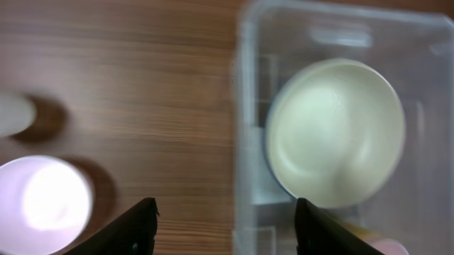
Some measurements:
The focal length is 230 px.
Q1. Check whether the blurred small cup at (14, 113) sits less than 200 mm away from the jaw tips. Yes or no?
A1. No

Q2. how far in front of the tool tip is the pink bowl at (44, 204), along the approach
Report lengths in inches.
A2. Around 6.3 in

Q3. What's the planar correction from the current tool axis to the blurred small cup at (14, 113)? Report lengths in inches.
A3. 9.7 in to the left, 1.2 in down

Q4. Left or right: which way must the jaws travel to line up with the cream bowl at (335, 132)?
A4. Right

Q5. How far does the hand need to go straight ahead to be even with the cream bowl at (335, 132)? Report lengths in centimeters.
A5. Around 24.7 cm

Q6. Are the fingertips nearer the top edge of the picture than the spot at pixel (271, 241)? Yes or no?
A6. Yes

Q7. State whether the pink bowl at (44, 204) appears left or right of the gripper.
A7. Left

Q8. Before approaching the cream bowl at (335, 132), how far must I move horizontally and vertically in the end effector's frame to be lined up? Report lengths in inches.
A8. 6.6 in to the right, 3.6 in down

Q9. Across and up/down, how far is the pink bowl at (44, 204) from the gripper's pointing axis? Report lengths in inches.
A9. 9.8 in to the left, 6.2 in down

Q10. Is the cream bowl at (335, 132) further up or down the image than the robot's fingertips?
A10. Up

